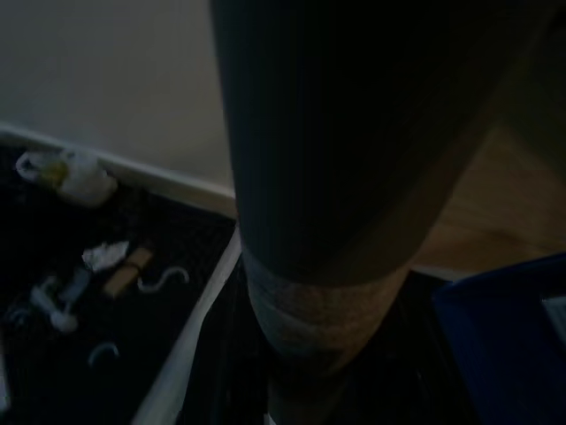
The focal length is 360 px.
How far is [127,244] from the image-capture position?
2.812 ft

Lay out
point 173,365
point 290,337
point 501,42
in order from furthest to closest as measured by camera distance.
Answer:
1. point 173,365
2. point 290,337
3. point 501,42

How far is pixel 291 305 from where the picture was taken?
6.0 cm

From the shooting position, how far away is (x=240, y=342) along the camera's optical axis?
0.201 feet

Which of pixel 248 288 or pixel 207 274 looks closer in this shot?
pixel 248 288

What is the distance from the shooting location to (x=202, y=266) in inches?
32.58

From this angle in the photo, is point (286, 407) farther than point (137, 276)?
No

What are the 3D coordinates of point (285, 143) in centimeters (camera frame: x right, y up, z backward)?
(0.0, 0.9, -4.7)

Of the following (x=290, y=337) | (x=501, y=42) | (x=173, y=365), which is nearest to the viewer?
(x=501, y=42)

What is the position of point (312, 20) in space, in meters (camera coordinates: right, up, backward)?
(0.003, 0.020, -0.039)

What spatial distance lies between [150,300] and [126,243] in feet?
0.53

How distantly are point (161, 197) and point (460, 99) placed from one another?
3.155 feet

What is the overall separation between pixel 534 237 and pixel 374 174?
0.96 m

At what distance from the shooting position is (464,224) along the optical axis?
0.85 meters

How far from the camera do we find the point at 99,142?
2.838ft

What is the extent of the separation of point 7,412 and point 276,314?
0.88 m

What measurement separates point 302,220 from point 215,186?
80.8 cm

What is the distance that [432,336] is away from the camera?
0.213 ft

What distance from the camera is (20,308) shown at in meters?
0.77

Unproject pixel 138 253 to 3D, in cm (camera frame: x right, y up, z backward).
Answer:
(-35.0, -10.5, -84.5)

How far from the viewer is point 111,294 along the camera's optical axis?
795mm

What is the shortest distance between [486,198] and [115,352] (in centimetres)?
91.1

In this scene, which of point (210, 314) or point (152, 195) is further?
point (152, 195)
